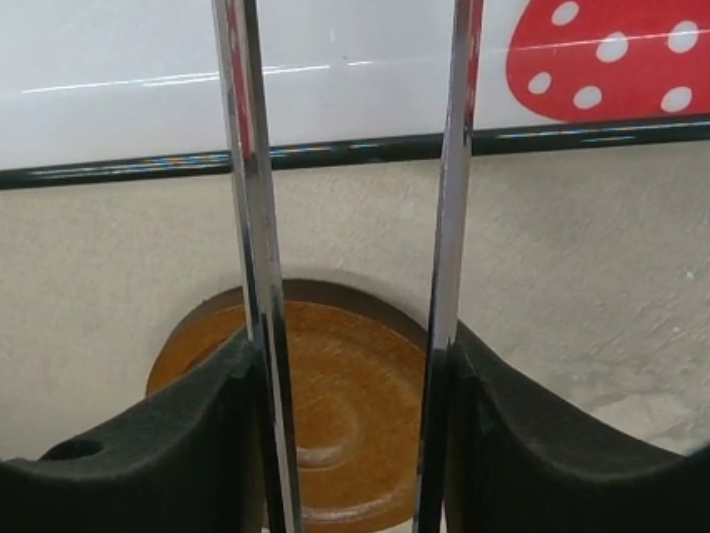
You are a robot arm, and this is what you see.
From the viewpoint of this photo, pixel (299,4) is 16.0 cm away.
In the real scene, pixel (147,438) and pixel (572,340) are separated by 16.1 cm, point to point.
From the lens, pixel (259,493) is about 10.6 cm away.
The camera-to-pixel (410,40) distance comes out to 16.2 cm.
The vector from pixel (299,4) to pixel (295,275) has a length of 8.1 cm.
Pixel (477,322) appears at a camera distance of 20.9 cm.
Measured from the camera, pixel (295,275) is 20.5 cm away.
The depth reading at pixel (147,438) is 7.9 cm.
